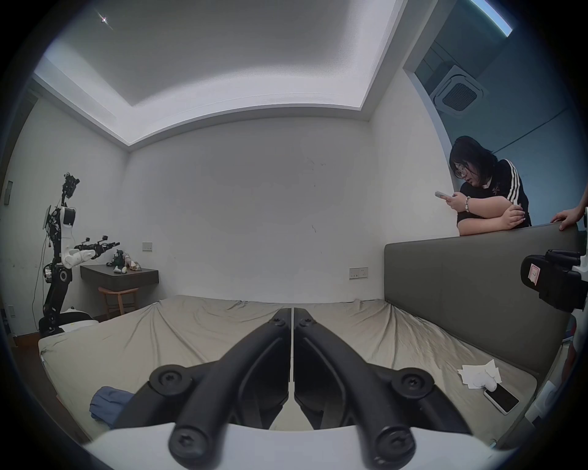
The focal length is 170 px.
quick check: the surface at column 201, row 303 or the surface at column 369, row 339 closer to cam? surface at column 369, row 339
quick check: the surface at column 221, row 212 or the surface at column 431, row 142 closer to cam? surface at column 431, row 142
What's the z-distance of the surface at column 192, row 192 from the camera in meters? 1.53
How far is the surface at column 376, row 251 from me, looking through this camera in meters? 1.48
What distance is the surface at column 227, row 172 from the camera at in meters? 1.55
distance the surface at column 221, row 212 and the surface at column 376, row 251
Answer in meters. 1.48
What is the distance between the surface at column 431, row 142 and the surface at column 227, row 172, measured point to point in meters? 1.69
